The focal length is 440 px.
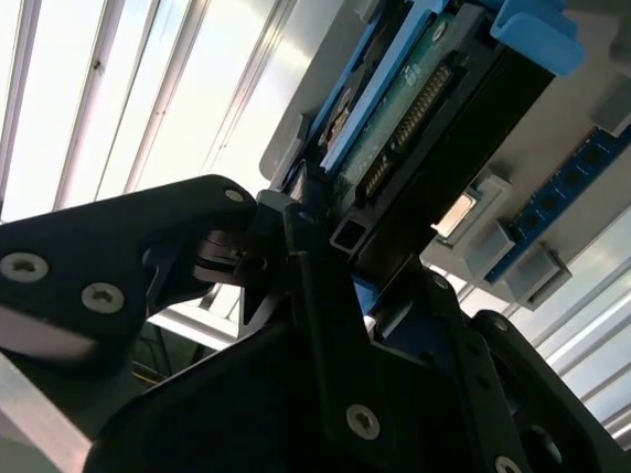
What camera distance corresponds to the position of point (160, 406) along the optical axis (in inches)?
2.40

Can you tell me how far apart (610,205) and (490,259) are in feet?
0.27

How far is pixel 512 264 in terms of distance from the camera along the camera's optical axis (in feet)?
0.86

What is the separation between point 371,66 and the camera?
0.17 metres

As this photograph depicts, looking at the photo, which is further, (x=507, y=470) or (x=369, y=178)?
(x=369, y=178)

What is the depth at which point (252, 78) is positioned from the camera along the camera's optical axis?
0.814ft

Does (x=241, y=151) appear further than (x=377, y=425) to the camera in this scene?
Yes

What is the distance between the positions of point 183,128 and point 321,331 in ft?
0.73

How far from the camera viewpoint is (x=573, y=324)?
0.33 m

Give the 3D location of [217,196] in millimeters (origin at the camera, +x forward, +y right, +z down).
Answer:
(104, -23, -9)

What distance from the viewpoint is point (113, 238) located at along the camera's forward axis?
7.9 cm

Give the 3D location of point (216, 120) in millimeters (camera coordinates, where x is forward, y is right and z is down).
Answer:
(262, -59, -70)

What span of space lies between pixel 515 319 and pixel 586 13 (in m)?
0.21

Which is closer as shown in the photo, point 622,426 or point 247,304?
point 247,304

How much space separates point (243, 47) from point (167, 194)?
0.563 feet

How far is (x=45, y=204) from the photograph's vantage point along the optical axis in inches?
11.85

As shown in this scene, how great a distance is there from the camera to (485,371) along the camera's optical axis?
0.293ft

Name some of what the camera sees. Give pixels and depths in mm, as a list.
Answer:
- disk (408, 117): 106 mm
